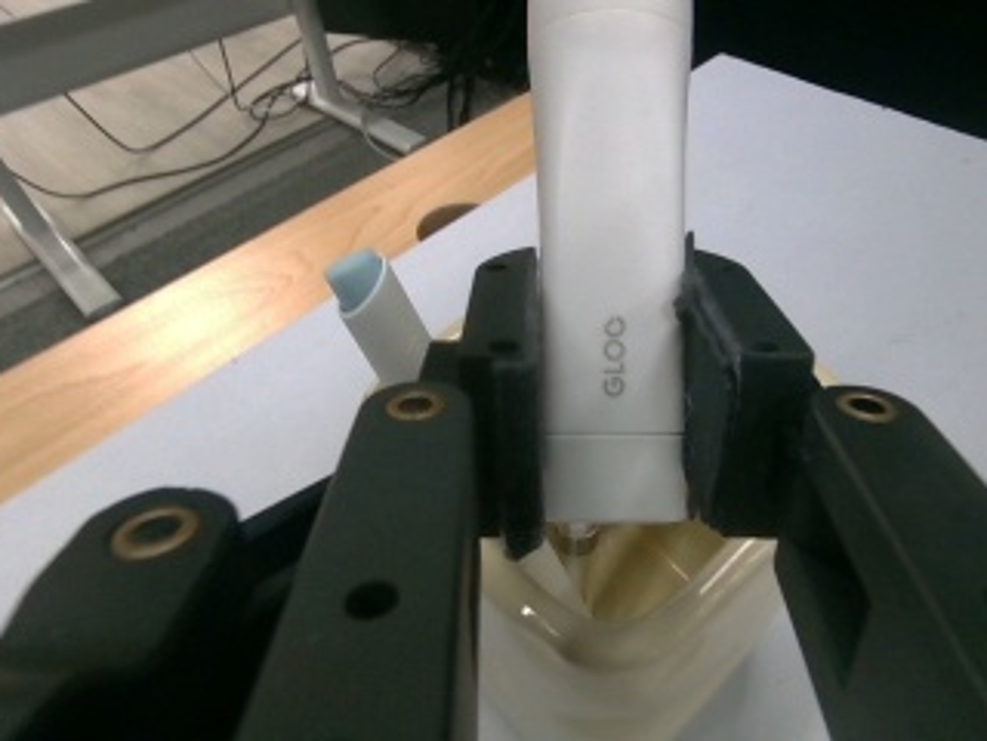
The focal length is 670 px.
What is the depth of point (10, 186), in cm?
131.1
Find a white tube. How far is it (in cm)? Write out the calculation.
Pixel: (377, 313)
Edges: (354, 332), (407, 302)
Size in the image = √((407 − 354)² + (332 − 302)²) = 61 px
Actual size ≈ 1.1 cm
Depth = focal length × actual size / size in the image = 670 × 1.1 / 61 = 12.1 cm
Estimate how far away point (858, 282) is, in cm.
31.8
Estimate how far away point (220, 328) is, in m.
0.334
